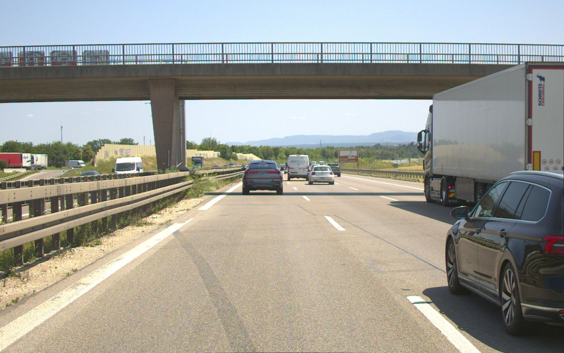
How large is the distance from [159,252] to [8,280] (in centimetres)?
468

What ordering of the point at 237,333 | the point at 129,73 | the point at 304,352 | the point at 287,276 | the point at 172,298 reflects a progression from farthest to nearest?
the point at 129,73, the point at 287,276, the point at 172,298, the point at 237,333, the point at 304,352

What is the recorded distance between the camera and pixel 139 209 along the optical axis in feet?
78.7

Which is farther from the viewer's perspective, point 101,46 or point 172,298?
point 101,46

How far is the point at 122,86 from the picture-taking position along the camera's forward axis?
49619 mm

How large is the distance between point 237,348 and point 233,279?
5039 mm

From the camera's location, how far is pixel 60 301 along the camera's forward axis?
446 inches

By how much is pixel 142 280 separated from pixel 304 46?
3607cm

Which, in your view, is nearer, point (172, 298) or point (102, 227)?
point (172, 298)

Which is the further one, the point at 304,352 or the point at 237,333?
the point at 237,333

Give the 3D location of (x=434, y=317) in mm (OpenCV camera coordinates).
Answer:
(1566, 1459, 10210)

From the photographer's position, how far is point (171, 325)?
9771 millimetres

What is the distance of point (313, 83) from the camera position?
49707 millimetres

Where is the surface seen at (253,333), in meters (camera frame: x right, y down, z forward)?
(-0.25, 1.47, 9.32)

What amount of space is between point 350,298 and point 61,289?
11.8ft

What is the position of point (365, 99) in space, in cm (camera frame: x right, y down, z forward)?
(441, -373, 5192)

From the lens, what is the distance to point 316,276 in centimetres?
1394

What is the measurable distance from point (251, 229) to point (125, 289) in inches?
462

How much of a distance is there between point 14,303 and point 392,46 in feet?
127

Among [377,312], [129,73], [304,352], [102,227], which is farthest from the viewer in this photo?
[129,73]

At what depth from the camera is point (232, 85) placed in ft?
163

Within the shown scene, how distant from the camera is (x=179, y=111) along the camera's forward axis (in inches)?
1945

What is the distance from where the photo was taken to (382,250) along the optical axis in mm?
18115
